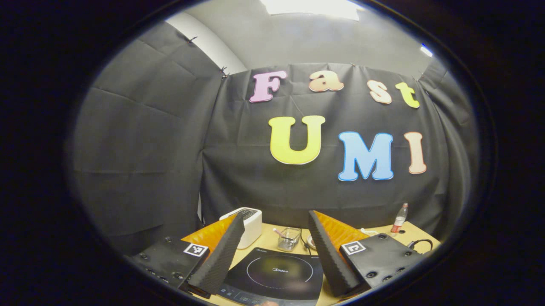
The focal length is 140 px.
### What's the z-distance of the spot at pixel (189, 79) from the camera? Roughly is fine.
Roughly 818 millimeters.

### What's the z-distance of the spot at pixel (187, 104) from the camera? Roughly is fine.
Roughly 824 millimeters.

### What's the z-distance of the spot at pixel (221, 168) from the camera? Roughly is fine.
Roughly 919 millimeters.

